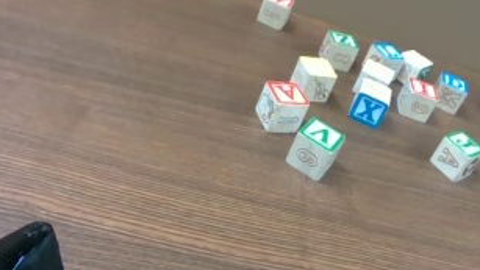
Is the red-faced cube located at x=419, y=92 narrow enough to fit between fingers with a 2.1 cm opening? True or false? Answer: false
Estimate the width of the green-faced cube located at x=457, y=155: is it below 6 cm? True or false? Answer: true
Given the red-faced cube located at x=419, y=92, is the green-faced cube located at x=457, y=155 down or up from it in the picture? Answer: down
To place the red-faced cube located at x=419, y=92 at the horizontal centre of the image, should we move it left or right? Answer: left
